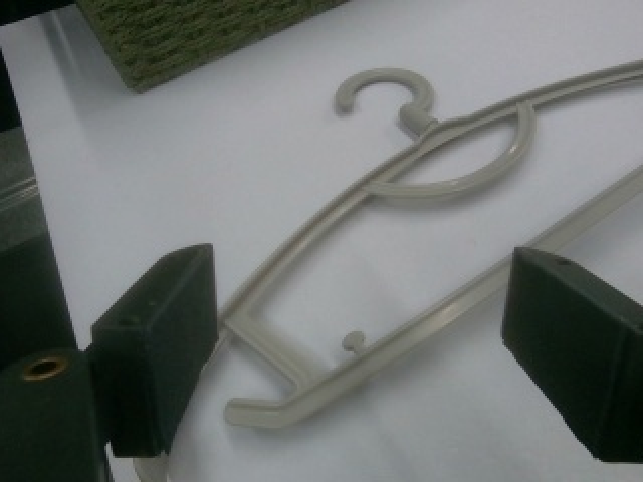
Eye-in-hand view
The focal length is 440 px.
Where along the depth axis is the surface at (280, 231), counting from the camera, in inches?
10 in
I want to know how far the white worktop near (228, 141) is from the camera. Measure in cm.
29 cm
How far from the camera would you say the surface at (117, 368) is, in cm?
7 cm
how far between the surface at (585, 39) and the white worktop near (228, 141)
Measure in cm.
27 cm
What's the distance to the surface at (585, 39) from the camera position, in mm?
312 mm
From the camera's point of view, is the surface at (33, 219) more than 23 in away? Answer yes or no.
Yes
